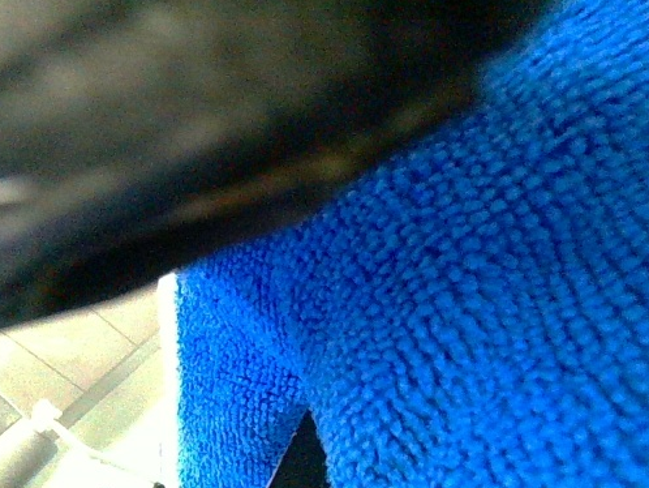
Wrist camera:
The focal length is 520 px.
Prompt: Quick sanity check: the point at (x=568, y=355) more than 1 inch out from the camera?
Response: yes

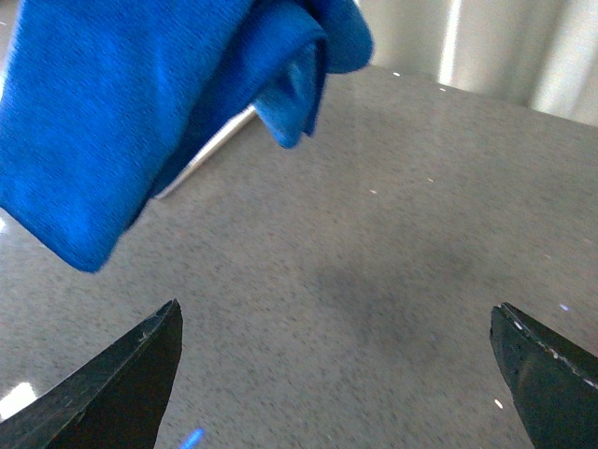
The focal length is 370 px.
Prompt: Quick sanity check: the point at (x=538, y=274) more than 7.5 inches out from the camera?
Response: yes

